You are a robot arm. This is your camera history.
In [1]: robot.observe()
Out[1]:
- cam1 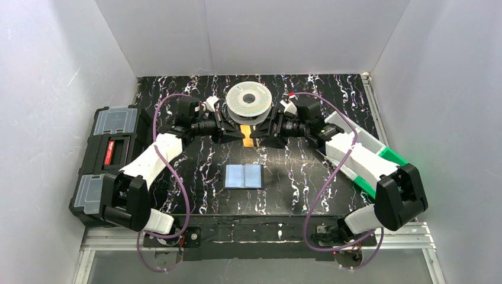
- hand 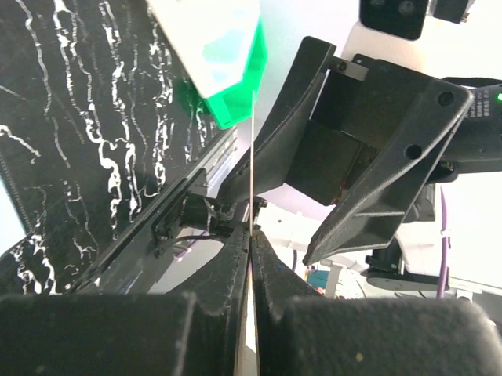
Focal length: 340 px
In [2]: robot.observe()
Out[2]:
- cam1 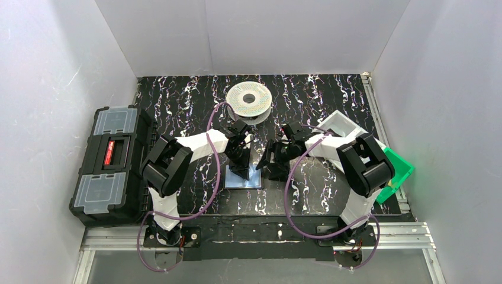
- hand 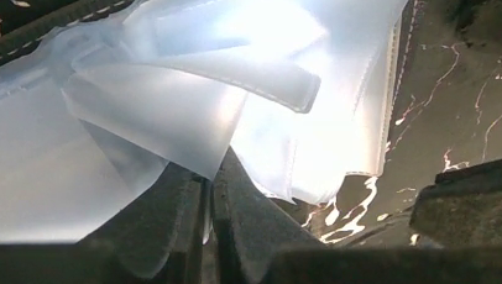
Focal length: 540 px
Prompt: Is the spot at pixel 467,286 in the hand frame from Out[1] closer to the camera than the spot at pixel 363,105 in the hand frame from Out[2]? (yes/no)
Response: no

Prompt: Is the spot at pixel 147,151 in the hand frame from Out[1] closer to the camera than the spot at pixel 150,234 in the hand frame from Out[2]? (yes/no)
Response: no

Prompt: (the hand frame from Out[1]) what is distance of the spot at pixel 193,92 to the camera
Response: 584 mm

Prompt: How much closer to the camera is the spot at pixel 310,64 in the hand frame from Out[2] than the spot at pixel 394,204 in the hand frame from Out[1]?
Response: 73 mm

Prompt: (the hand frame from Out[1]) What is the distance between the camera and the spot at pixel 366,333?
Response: 31 mm

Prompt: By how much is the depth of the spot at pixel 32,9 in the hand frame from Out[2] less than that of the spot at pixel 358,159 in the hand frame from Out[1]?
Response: 134 mm

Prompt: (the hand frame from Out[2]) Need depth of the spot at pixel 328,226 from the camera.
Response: 253 mm

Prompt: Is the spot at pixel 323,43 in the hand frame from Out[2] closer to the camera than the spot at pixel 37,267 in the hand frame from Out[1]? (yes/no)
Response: yes

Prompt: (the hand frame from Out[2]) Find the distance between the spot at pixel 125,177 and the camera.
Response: 133 mm

